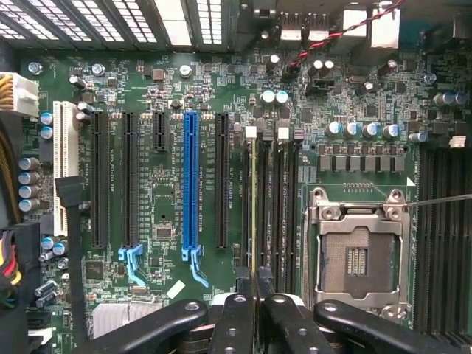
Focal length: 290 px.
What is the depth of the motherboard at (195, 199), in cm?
20.1
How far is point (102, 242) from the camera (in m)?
0.192
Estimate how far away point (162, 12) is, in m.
0.152
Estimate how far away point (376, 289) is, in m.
0.204
